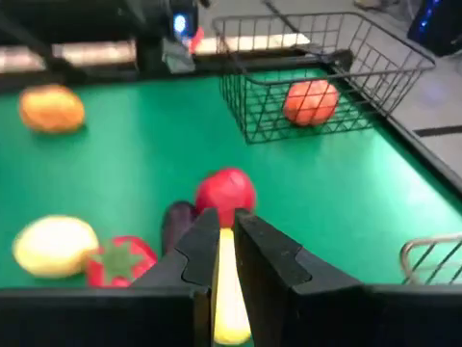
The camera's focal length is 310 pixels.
Q: Scanning the photo from its right edge to its left, does the centre come after or before the tomato at column 123, row 259?
A: before
Q: If a banner gradually covered the image from the top down, which of the smooth orange oval toy fruit at column 51, row 104 or the tomato at column 123, row 259 would be hidden first?
A: the smooth orange oval toy fruit
Q: Using the usual image convention with the origin at the top-left corner, which has a smaller row index: the tomato at column 123, row 259 or the smooth orange oval toy fruit at column 51, row 104?
A: the smooth orange oval toy fruit
Q: Suppose a grasp at the current spot misses the tomato at column 123, row 259. Seen from the camera, which side of the empty grasp is the tomato at column 123, row 259 on, left or right?
A: left
Q: If a portrait-mode effect kept the foreground crisp and blurred the background, which of the tomato at column 123, row 259 or the smooth orange oval toy fruit at column 51, row 104 would end up blurrier?
A: the smooth orange oval toy fruit
Q: Judging sizes from this photo as if everything were the same distance away, would you overestimate or underestimate the size of the smooth orange oval toy fruit at column 51, row 104 relative to the tomato at column 123, row 259?
A: underestimate
